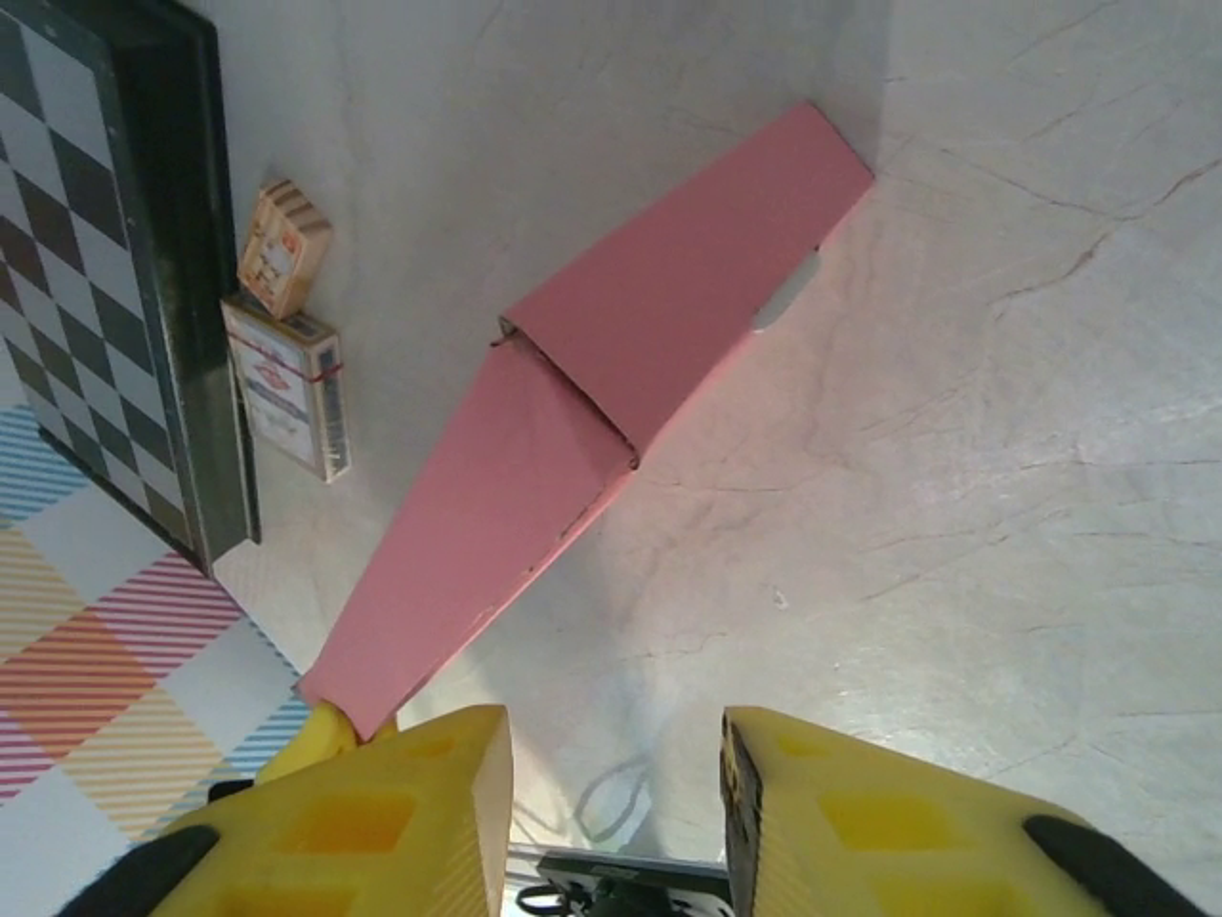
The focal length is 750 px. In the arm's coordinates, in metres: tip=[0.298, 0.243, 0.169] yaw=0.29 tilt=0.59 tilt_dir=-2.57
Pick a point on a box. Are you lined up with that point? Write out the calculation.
Box: at (291, 234)
Spot straight below the gripper: (927, 302)
Offset right in the picture ≈ -0.244 m
Offset up in the picture ≈ -0.016 m (measured in the arm's xy plane; from this camera angle, the point appears above the landing spot)
Picture right, in the arm's axes = (cos(yaw), sin(yaw)) = (cos(0.29), sin(0.29)) = (0.958, 0.286)
Picture up, in the arm's axes = (-sin(yaw), cos(yaw)) = (-0.286, 0.958)
Move = offset right × picture right + offset up × picture up = -0.244 × (0.958, 0.286) + (-0.016) × (-0.286, 0.958) = (-0.229, -0.085) m
Target = tip + move = (0.298, 0.243) + (-0.229, -0.085) = (0.069, 0.158) m
Length of the move = √((-0.229)² + (-0.085)²) = 0.244 m
Lined up (within 0.02 m)? 0.244 ≥ 0.02, so no
